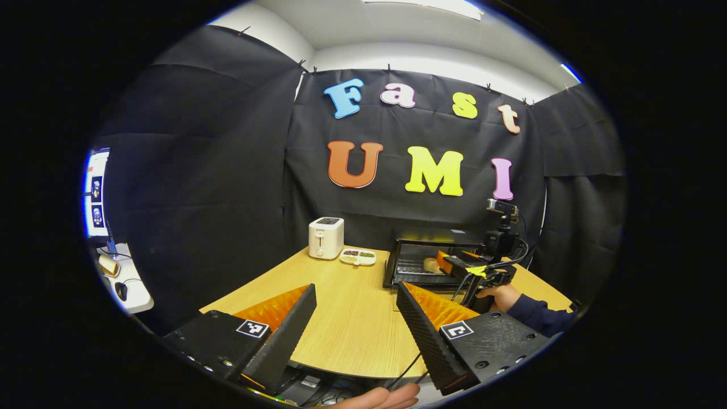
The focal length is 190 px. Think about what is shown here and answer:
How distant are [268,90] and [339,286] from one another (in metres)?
1.091

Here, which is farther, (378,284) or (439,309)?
(378,284)

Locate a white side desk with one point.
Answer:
(128,284)

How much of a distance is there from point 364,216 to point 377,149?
419mm

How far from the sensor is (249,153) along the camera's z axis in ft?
2.305

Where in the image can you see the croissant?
(432, 264)

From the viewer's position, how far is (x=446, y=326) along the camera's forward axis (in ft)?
0.223

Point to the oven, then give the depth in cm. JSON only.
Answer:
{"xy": [417, 245], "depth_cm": 46.8}

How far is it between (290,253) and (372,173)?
71.9 cm

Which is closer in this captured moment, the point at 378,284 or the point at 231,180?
the point at 378,284

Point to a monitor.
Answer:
[96, 193]

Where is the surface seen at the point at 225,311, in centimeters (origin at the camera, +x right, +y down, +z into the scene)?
(-30.7, 26.3, 25.9)

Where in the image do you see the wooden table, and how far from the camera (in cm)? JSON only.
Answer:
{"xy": [346, 324], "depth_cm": 32.1}

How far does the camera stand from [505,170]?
81.7 centimetres

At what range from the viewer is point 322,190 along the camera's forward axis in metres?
0.963

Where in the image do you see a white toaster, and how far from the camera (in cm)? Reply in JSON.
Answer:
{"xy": [325, 237], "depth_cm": 65.0}

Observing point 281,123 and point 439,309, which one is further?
point 281,123

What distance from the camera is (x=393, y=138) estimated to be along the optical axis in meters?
0.928

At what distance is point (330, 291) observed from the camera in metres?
0.452

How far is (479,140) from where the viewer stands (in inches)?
33.60

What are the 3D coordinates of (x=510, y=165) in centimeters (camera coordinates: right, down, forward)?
(92.7, -30.8, 80.6)

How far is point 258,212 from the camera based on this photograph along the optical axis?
80.7 cm

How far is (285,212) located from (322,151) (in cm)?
44.7
